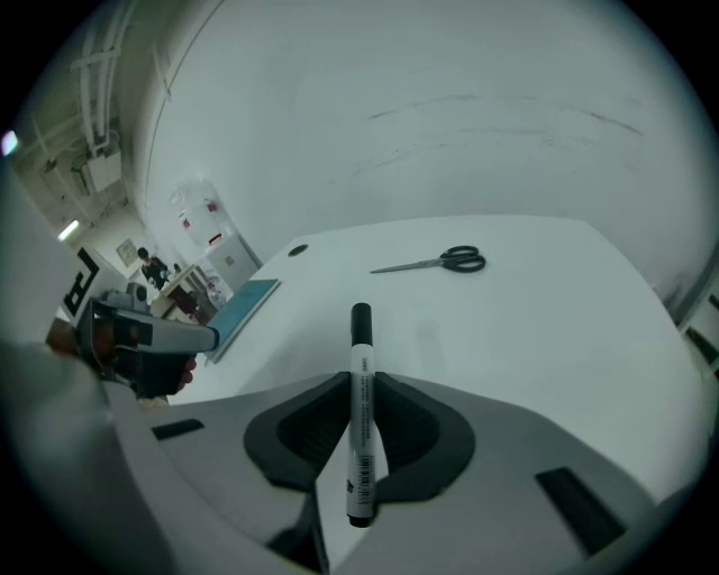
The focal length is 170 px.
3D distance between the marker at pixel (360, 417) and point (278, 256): 53cm
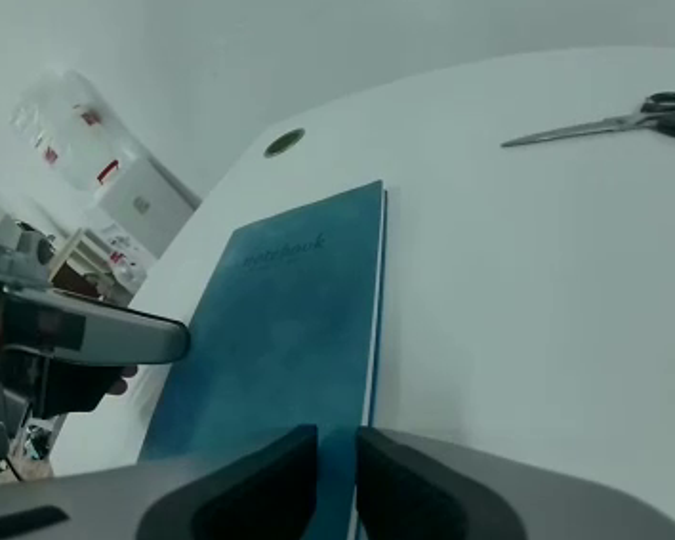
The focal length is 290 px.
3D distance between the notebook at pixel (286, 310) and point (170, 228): 117cm
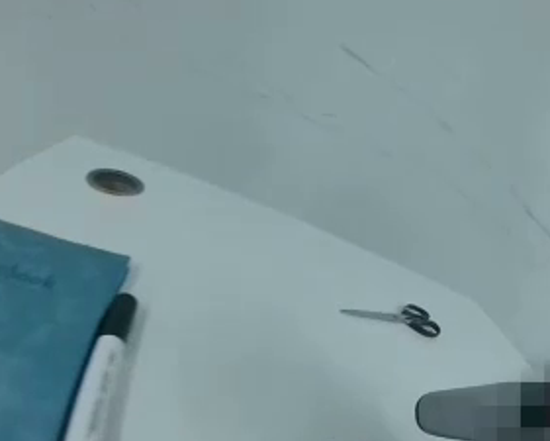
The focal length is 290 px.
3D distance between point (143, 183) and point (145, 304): 22cm
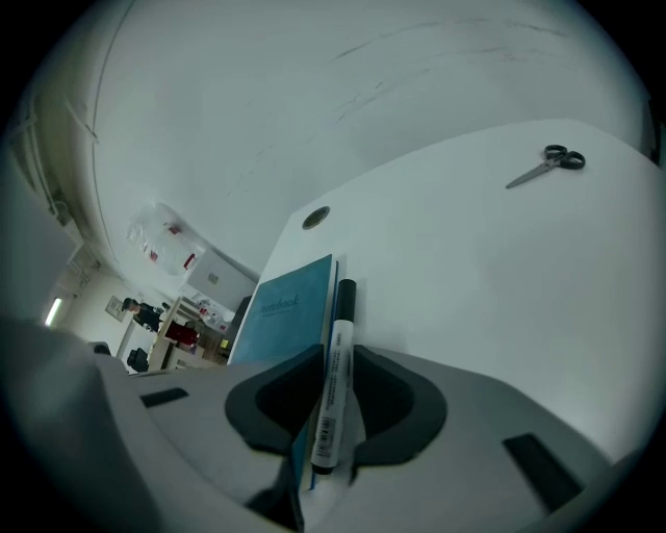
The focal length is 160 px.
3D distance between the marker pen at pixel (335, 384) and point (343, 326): 5cm
